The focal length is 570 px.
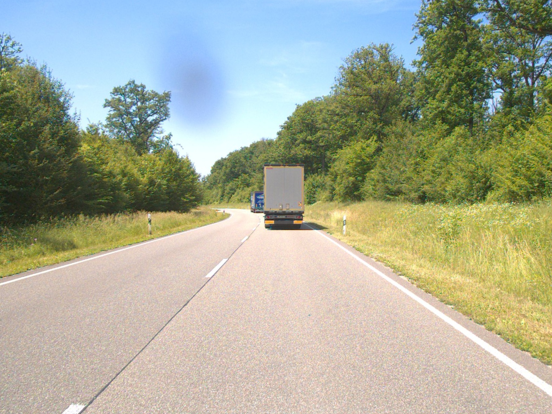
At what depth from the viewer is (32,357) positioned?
581 centimetres

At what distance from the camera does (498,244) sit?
16.7 metres

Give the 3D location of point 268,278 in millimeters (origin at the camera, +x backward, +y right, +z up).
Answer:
(-12040, -145, -1426)

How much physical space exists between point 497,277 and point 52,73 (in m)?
28.2

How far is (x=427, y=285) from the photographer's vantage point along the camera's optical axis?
36.2 feet

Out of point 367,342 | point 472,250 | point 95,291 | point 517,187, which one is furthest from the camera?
point 517,187

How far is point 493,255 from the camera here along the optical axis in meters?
15.9

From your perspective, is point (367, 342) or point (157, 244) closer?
point (367, 342)

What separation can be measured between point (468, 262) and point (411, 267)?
2238 mm

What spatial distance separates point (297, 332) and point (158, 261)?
30.7 ft

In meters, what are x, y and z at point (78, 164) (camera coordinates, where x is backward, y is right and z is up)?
(-31.75, -10.87, 2.21)

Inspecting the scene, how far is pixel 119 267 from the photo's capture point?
14.0 metres

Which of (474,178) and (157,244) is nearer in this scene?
(157,244)

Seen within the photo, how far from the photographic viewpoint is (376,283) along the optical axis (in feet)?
36.8

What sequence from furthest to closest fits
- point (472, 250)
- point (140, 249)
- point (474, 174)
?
point (474, 174), point (140, 249), point (472, 250)

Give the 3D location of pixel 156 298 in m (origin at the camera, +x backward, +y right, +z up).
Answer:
(-9.35, -1.93, -1.42)

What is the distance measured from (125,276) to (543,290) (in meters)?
8.28

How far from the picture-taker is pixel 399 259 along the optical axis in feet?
52.1

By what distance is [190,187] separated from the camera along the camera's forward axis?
73673 mm

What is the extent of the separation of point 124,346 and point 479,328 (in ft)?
14.4

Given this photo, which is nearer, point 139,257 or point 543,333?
point 543,333

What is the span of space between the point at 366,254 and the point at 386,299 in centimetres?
880

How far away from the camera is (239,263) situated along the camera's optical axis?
15.1 meters
